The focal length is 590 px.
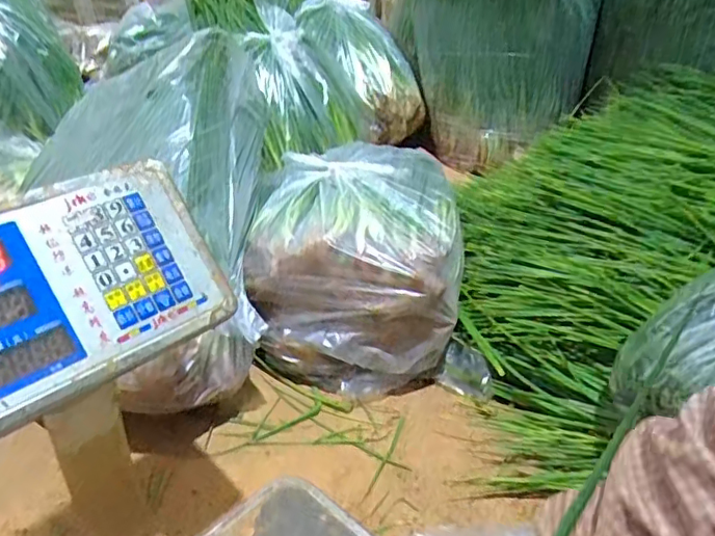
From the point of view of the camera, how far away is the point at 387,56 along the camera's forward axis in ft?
4.69

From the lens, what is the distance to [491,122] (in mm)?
1343

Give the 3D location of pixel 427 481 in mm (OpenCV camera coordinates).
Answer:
(85, 258, 717)

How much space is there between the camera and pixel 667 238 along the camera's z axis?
80.8cm

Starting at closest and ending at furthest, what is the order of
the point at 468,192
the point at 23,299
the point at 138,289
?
the point at 23,299 → the point at 138,289 → the point at 468,192

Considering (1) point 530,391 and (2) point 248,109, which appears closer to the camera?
(1) point 530,391

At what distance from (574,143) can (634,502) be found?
793 mm

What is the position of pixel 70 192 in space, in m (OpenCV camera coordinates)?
(-0.217, -0.057, 0.447)

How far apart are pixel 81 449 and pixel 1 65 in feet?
3.28

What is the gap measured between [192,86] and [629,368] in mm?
633

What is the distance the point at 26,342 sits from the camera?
0.41 m

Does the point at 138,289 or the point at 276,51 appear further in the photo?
the point at 276,51

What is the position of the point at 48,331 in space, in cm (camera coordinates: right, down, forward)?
(-21.5, 4.5, 41.3)

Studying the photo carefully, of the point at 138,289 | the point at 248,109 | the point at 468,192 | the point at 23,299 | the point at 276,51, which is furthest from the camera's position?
the point at 276,51

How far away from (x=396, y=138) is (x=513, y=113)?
11.31 inches

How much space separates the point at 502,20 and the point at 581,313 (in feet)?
2.18

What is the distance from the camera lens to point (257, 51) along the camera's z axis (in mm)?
1157

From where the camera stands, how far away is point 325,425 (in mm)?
780

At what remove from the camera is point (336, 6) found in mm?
1468

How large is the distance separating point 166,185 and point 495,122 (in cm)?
99.7

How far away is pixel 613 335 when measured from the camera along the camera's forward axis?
0.77 m

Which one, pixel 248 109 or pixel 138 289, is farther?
pixel 248 109

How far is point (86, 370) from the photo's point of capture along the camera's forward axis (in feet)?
1.37
